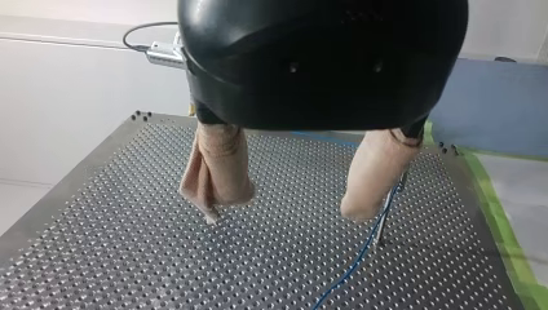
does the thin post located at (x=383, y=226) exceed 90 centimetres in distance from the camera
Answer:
Nope.
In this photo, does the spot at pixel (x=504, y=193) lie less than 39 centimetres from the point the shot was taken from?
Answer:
Nope.
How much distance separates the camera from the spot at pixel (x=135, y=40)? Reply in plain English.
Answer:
Estimated at 144.4 centimetres.
